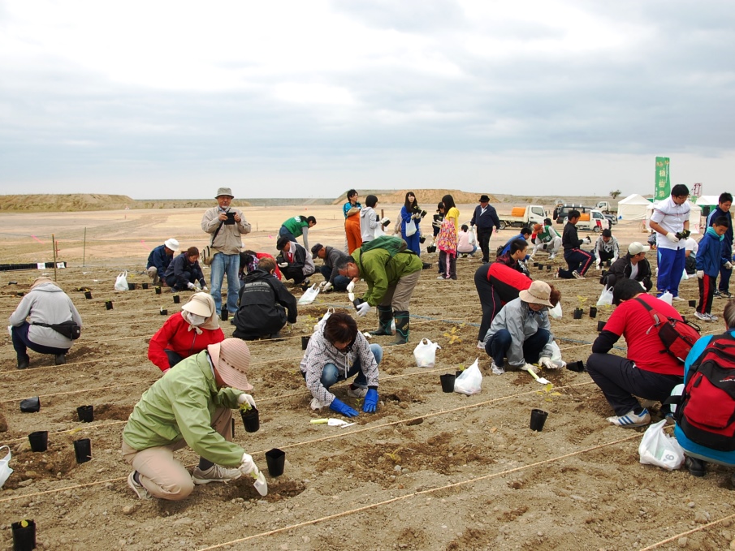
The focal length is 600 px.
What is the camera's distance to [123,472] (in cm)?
388

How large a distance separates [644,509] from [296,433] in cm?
234

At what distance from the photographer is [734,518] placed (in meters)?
3.09

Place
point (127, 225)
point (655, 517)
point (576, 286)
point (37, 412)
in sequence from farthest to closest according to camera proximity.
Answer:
point (127, 225)
point (576, 286)
point (37, 412)
point (655, 517)

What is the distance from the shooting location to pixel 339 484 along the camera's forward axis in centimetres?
364

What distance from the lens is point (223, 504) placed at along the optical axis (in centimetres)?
343

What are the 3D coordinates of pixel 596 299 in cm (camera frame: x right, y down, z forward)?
(368, 38, 957)

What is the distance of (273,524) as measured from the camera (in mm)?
3204

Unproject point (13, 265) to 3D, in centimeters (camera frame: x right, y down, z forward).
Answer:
(-742, -20, 1277)

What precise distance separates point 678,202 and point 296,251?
6.12m

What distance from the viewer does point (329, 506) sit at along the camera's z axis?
338 centimetres

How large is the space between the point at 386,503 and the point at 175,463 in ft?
4.00

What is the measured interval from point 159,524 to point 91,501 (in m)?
0.54

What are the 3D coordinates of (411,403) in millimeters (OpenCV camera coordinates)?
(363, 1061, 4958)

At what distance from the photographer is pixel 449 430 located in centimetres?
440

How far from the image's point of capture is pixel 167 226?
32767mm

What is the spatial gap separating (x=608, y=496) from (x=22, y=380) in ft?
17.5

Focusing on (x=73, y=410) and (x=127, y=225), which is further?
(x=127, y=225)

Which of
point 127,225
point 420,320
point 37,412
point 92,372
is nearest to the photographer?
point 37,412

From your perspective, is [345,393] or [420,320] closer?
[345,393]

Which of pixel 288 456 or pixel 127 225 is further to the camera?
pixel 127 225

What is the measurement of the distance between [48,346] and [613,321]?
17.8 ft

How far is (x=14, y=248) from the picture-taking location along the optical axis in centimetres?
2051
